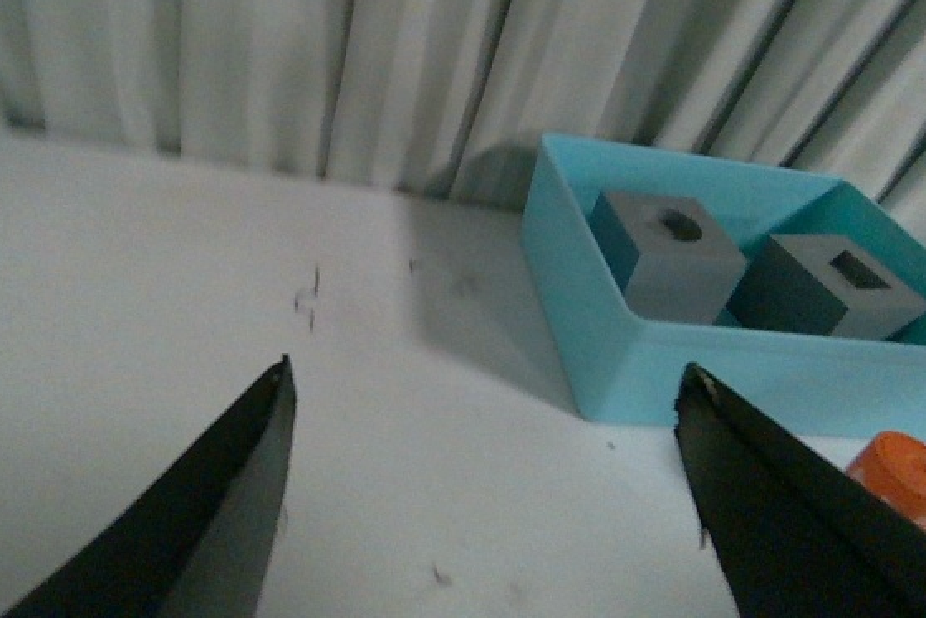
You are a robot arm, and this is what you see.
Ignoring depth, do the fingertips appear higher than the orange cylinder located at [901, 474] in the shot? yes
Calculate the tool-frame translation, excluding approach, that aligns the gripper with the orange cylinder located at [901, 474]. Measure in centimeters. right 26.2cm and down 22.9cm
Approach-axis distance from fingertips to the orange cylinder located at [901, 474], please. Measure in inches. approximately 6.6in
